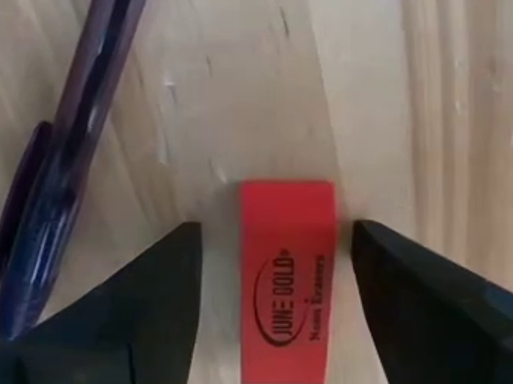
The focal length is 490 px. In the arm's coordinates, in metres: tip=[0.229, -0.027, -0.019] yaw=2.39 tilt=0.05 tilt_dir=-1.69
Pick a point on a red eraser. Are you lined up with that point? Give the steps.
Red eraser: pixel (288, 222)
Going straight down, the gripper lands at: (288, 241)
Error right in the picture ≈ 0.000 m
Error up in the picture ≈ 0.009 m
Picture right, in the arm's axes = (cos(yaw), sin(yaw)) = (cos(2.39), sin(2.39)) = (-0.731, 0.683)
Picture up, in the arm's axes = (-sin(yaw), cos(yaw)) = (-0.683, -0.731)
Move = error right * picture right + error up * picture up = 0.000 * (-0.731, 0.683) + 0.009 * (-0.683, -0.731) = (-0.006, -0.007) m
Goal = tip + move = (0.229, -0.027) + (-0.006, -0.007) = (0.223, -0.034) m
Length of the move = sqrt((-0.006)^2 + (-0.007)^2) = 0.009 m
Lined up (within 0.02 m)? 0.009 < 0.02, so yes
